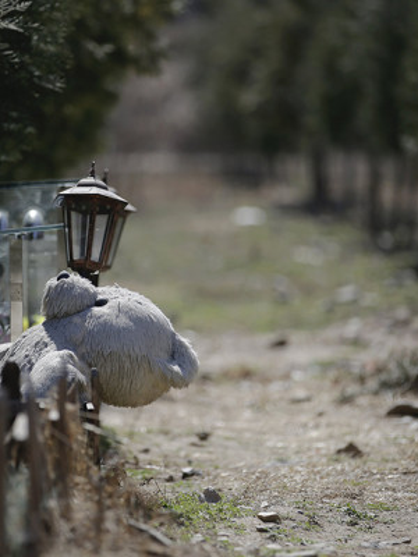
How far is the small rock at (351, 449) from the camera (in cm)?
1918.7
